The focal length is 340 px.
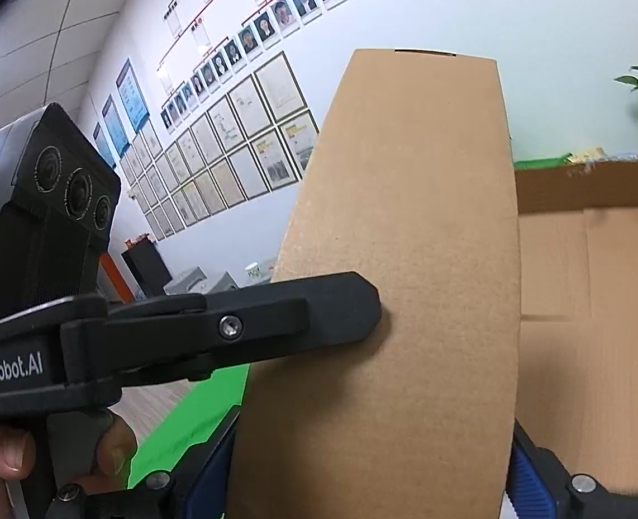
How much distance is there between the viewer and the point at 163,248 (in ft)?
11.171

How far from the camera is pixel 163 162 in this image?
2.628 meters

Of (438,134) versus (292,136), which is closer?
(438,134)

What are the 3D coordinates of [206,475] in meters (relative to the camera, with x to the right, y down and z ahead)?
(-0.033, 0.056, 0.076)

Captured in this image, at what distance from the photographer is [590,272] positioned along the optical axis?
28.2cm

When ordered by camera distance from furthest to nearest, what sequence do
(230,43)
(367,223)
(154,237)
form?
(154,237) > (230,43) > (367,223)

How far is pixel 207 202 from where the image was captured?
2539mm

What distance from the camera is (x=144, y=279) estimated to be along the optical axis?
3427mm

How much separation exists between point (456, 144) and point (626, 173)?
34.4cm

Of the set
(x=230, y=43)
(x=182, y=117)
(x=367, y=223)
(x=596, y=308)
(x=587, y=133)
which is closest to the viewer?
(x=367, y=223)

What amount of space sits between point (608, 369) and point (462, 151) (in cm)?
24.9

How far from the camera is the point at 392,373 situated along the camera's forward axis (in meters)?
0.090

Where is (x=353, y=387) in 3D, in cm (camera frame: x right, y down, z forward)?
(0.9, 3.6, 9.1)

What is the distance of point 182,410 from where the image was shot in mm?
522

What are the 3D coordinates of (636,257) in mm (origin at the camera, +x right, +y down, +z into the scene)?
(338, -19, 254)

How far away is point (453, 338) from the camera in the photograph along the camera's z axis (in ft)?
0.298

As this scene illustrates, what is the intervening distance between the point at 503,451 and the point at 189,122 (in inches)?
101.04

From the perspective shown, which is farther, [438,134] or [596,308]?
[596,308]

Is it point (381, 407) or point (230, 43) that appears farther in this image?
point (230, 43)

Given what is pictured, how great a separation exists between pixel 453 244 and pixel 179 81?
253.7 centimetres

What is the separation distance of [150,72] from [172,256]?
1877mm

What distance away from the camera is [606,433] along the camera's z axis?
0.561 feet

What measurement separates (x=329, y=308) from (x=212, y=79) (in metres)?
2.242
